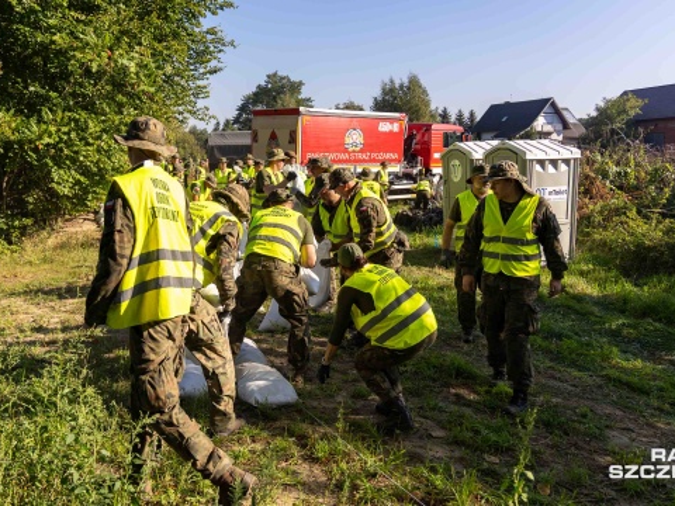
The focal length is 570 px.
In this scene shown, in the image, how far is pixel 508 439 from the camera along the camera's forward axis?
3.84 meters

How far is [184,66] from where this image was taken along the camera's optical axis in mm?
13555

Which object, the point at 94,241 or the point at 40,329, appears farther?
the point at 94,241

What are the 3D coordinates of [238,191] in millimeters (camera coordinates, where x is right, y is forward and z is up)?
(-888, 5011, 547)

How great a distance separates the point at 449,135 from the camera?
23.6 meters

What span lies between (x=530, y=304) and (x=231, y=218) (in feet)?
7.63

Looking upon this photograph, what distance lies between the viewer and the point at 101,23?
32.1 ft

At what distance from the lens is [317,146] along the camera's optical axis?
17.4m

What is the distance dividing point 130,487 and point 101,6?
10.1 metres

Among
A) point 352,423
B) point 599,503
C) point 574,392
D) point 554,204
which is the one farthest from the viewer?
point 554,204

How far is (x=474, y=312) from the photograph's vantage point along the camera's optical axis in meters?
6.00

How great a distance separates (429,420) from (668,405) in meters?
2.09

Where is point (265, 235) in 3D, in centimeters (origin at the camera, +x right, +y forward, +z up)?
(-61, 469, 15)

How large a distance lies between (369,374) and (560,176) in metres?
6.58

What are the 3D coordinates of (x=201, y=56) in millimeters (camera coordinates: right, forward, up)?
(-3683, 15124, 5319)

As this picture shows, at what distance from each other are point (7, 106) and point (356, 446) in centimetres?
895

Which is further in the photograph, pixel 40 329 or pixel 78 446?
pixel 40 329

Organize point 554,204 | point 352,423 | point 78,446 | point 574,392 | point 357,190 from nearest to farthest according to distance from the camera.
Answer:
point 78,446, point 352,423, point 574,392, point 357,190, point 554,204

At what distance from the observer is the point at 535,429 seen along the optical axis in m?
4.11

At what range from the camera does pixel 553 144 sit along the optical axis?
31.4 ft

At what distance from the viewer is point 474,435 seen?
12.9 ft

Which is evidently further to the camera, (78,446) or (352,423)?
(352,423)

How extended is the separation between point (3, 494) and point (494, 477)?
2612 mm
